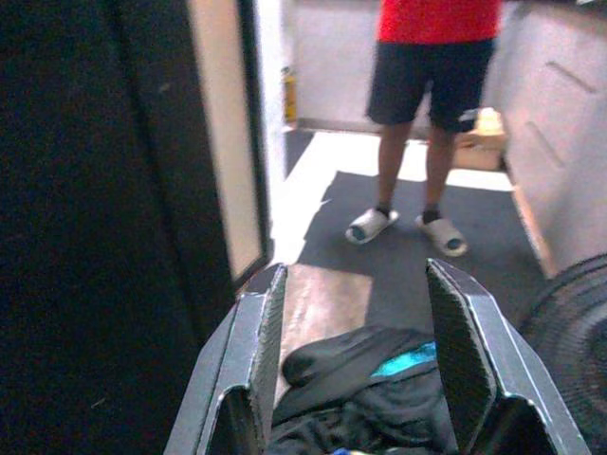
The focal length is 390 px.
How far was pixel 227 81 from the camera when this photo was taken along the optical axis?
0.877 metres

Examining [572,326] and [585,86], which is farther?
[585,86]

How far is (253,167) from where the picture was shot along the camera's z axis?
41.54 inches

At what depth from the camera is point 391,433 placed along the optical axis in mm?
372

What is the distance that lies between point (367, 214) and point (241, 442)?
4.339ft

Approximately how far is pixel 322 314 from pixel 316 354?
68.6 cm

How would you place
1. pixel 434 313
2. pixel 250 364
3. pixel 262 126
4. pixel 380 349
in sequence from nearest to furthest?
pixel 250 364
pixel 434 313
pixel 380 349
pixel 262 126

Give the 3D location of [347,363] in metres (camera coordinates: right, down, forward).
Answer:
(0.044, 0.141, 0.400)

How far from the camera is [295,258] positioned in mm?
1272

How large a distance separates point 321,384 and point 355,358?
0.141ft

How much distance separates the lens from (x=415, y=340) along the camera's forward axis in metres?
0.434

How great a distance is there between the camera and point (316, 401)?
388mm

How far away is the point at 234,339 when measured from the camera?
0.077 metres

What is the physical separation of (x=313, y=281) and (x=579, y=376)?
760 mm

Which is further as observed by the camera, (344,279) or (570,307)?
(344,279)

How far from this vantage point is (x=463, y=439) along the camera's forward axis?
0.256ft

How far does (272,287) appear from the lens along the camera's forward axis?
9.2 cm

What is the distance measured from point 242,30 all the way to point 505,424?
98.1 cm

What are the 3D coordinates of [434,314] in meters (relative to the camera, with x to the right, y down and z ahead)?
(0.034, 0.023, 0.101)

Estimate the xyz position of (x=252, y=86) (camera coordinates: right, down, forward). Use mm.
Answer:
(-132, -354, 959)

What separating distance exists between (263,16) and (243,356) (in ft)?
3.444

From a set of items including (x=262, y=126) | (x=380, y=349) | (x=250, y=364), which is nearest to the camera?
(x=250, y=364)
